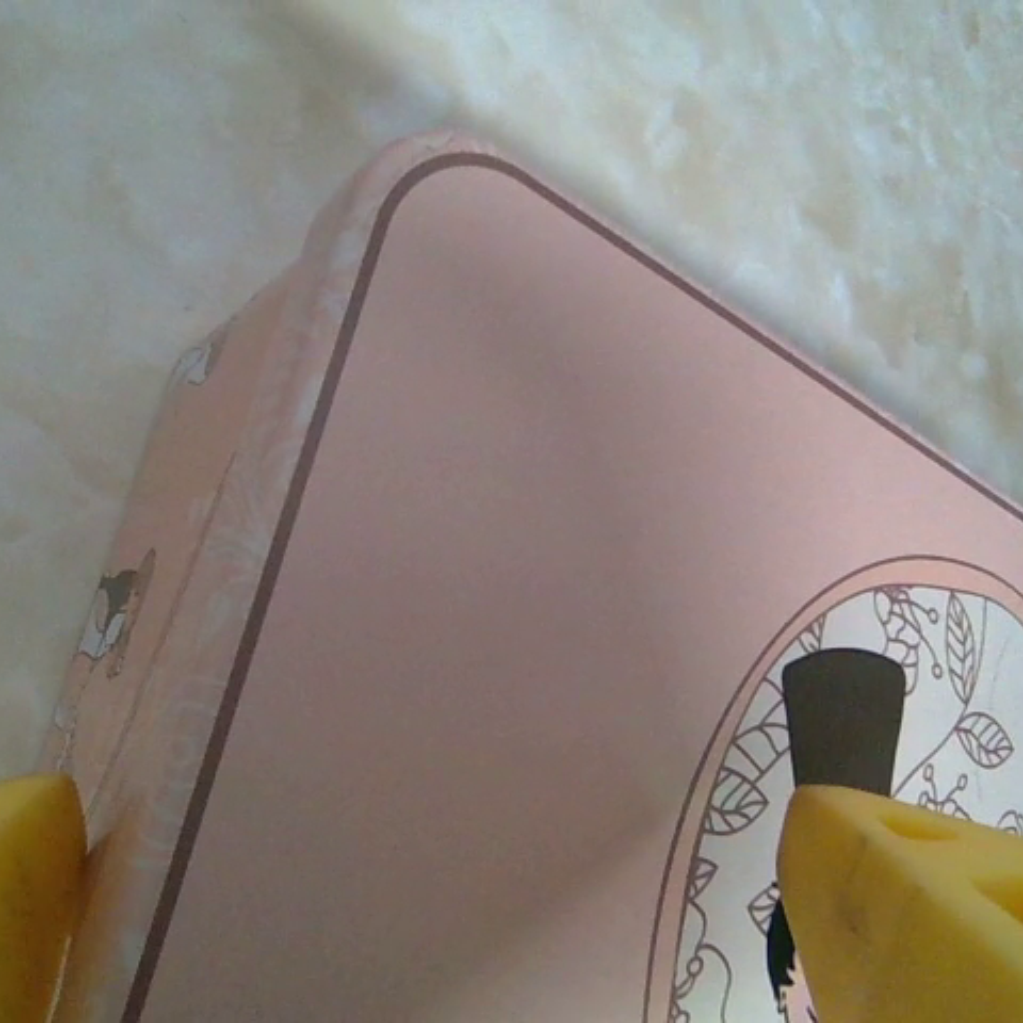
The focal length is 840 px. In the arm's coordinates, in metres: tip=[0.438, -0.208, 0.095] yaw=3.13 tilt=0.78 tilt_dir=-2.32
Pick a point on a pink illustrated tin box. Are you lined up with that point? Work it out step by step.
Pink illustrated tin box: pixel (516, 570)
Spot straight below the gripper: (436, 824)
Error right in the picture ≈ 0.005 m
Error up in the picture ≈ 0.028 m
Picture right, in the arm's axes = (cos(yaw), sin(yaw)) = (cos(3.13), sin(3.13)) = (-1.000, 0.012)
Picture up, in the arm's axes = (-sin(yaw), cos(yaw)) = (-0.012, -1.000)
Move = error right × picture right + error up × picture up = 0.005 × (-1.000, 0.012) + 0.028 × (-0.012, -1.000) = (-0.005, -0.028) m
Target = tip + move = (0.438, -0.208) + (-0.005, -0.028) = (0.433, -0.236) m
Length of the move = √((-0.005)² + (-0.028)²) = 0.028 m
Lined up (within 0.02 m)? 0.028 ≥ 0.02, so no
